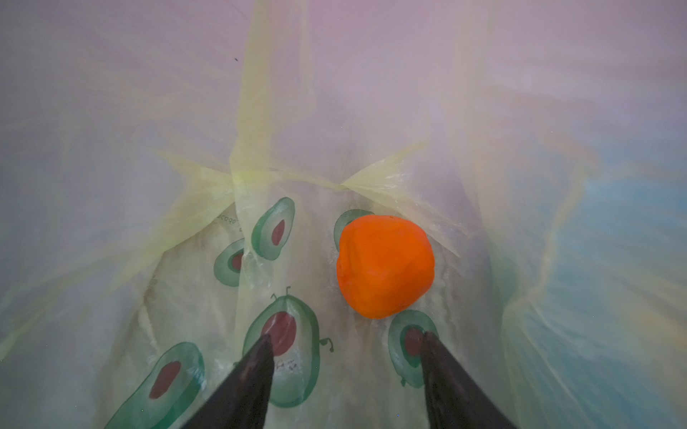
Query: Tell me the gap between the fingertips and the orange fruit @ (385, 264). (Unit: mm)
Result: 76 mm
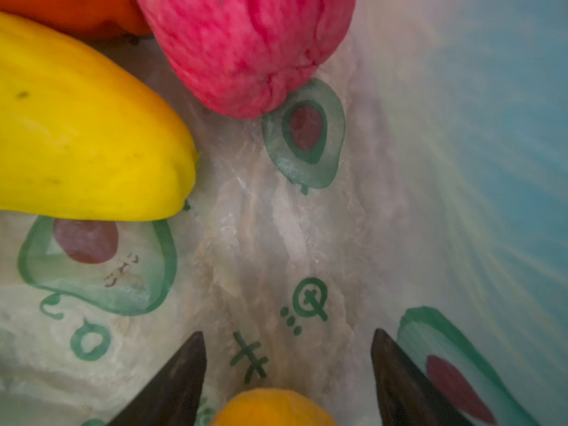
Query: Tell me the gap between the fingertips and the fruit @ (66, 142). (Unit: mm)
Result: 94 mm
